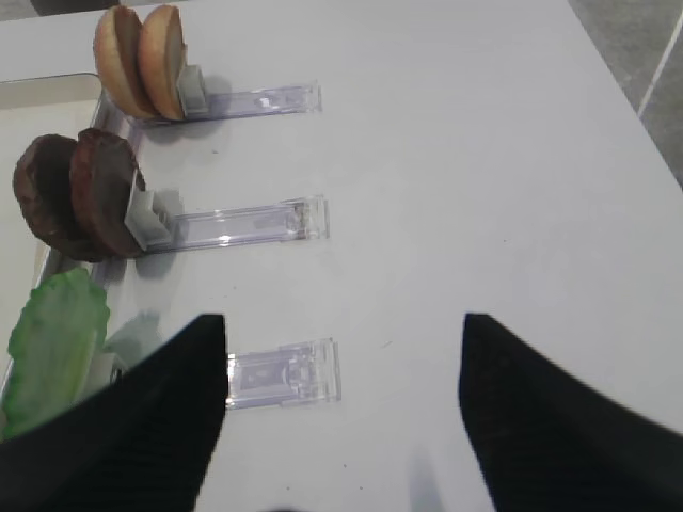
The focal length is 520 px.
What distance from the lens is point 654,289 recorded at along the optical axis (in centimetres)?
34.9

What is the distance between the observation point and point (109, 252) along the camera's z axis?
35.0cm

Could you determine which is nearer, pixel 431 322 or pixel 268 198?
pixel 431 322

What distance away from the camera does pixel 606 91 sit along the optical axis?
0.470 meters

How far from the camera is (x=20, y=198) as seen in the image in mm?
329

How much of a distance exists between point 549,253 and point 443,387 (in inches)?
5.06

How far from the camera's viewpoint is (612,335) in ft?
1.088

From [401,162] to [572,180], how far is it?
0.441 ft

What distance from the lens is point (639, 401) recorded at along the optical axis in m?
0.307

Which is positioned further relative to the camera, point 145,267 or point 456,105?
point 456,105

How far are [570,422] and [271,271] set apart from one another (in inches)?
12.48

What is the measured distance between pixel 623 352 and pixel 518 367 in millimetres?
278

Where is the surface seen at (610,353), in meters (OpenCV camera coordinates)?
(0.165, 0.071, 0.325)

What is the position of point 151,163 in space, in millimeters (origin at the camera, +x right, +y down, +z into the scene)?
(-169, -66, 457)

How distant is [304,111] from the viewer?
1.589ft

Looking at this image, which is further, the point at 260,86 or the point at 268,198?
the point at 260,86

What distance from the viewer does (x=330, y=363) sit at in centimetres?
33.3

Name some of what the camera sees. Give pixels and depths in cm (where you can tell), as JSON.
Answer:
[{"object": "lettuce leaf", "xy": [53, 346], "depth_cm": 26.9}, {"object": "clear rack", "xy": [240, 224]}]
